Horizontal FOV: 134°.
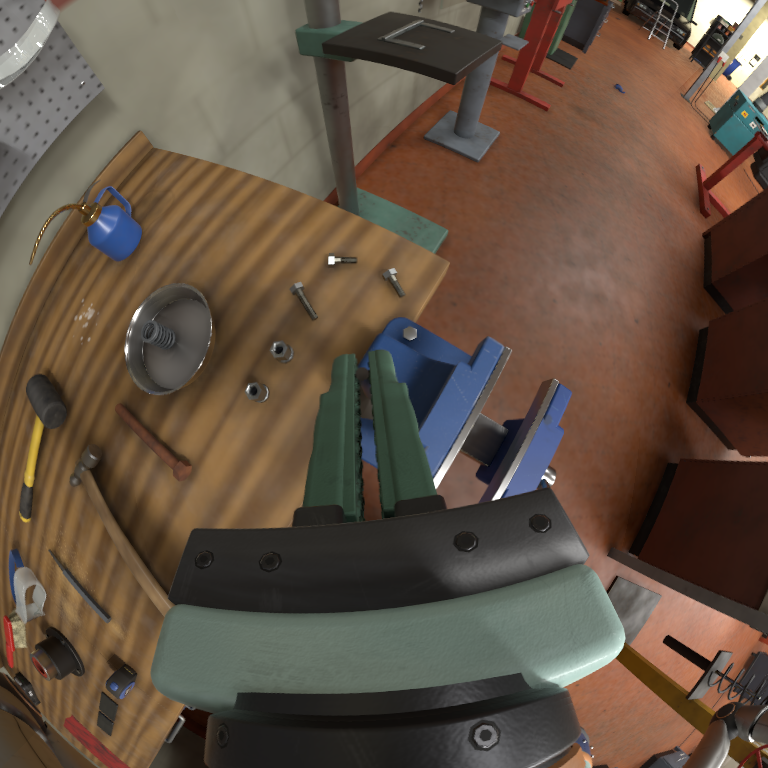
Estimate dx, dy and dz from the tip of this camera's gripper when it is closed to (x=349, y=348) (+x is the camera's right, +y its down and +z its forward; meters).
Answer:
(-0.031, -0.034, 0.226)

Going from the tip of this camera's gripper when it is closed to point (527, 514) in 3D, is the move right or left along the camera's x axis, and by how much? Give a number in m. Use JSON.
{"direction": "right", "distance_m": 0.039}

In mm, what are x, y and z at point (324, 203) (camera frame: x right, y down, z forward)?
(-87, -263, 423)

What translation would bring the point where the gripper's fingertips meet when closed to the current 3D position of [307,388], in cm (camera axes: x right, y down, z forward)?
(-8.1, 1.4, 21.9)

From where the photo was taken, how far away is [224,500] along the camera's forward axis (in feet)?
1.204

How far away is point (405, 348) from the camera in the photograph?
0.320 metres

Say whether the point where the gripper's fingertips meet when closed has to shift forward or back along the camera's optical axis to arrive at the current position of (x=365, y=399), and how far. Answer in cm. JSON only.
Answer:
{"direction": "forward", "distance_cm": 6.5}

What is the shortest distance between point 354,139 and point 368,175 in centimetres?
26.4

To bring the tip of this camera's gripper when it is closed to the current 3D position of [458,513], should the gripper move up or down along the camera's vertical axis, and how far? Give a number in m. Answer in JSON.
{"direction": "down", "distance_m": 0.034}

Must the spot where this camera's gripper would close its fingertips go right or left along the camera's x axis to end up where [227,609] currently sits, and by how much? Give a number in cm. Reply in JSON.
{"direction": "left", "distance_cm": 1.8}

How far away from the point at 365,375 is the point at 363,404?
9.2 centimetres

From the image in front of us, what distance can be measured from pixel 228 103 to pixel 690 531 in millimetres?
2184

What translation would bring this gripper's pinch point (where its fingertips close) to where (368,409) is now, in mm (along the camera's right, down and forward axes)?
(-1, 27, 68)

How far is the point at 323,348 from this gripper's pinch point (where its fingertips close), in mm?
237

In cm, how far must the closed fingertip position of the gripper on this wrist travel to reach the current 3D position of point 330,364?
23.0

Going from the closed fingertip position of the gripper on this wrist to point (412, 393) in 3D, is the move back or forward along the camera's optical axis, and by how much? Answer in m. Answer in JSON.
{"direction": "forward", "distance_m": 0.137}

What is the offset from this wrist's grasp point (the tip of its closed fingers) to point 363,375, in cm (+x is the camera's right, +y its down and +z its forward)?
(0.1, 0.5, -2.3)

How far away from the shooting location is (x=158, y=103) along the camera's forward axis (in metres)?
0.388

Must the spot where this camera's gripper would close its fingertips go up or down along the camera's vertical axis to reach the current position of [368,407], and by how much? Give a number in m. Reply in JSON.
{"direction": "down", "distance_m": 0.026}

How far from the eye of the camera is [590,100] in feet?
5.260
